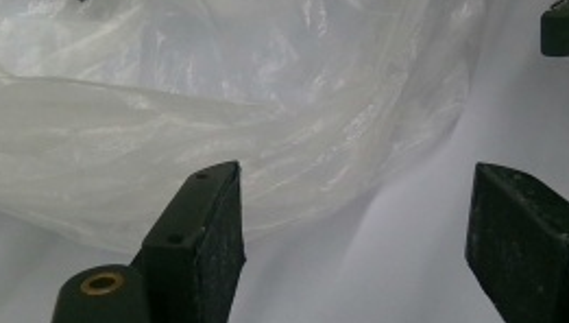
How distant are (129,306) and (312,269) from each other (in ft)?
0.359

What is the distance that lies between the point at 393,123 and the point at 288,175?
0.054 metres

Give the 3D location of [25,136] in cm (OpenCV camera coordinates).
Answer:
(-8.6, -0.8, 16.2)

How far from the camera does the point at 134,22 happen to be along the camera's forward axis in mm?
190

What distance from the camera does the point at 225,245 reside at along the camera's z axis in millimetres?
90

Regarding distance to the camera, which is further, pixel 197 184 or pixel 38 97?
pixel 38 97

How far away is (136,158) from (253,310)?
67 millimetres

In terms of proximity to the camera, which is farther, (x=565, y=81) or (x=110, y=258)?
(x=565, y=81)

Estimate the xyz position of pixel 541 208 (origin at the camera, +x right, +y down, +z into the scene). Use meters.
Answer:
(0.043, 0.008, 0.077)

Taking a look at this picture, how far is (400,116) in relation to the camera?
0.671 ft

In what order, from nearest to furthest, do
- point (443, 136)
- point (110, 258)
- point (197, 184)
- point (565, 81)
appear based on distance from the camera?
point (197, 184)
point (110, 258)
point (443, 136)
point (565, 81)

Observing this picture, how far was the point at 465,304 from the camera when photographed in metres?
0.173

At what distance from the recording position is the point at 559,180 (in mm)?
206

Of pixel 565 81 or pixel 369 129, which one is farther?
pixel 565 81

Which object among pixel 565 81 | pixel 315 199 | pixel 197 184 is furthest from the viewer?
pixel 565 81

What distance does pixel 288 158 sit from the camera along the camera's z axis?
18.5 cm

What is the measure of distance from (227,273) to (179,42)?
0.426ft

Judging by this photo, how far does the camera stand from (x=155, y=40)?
19.2 centimetres

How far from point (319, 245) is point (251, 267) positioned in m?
0.026

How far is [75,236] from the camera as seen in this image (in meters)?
0.158

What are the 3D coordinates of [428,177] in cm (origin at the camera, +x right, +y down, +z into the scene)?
(6.0, 0.7, 19.4)

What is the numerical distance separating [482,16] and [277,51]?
0.113 m

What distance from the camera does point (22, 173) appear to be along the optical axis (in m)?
0.156
